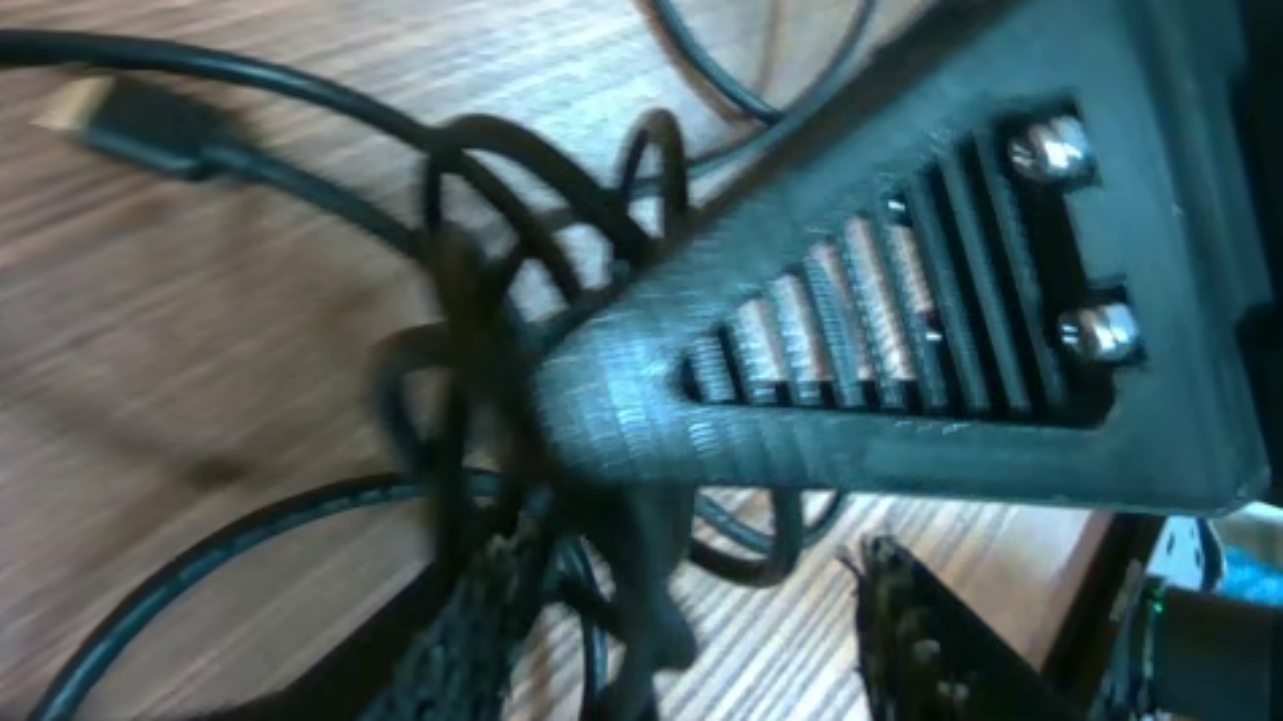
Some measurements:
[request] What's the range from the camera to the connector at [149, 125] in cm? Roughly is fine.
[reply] 16 cm
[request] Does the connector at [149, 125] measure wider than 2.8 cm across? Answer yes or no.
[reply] no
